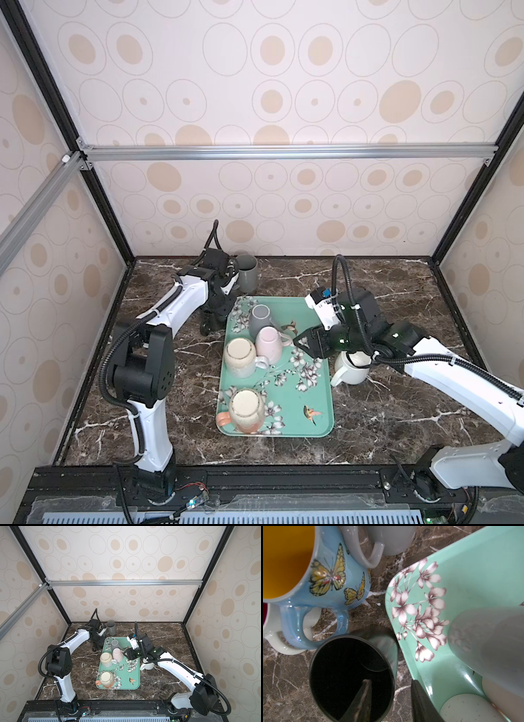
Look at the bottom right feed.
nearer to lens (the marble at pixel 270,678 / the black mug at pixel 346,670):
the black mug
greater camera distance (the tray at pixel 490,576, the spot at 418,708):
the tray at pixel 490,576
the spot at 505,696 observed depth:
0.136 meters
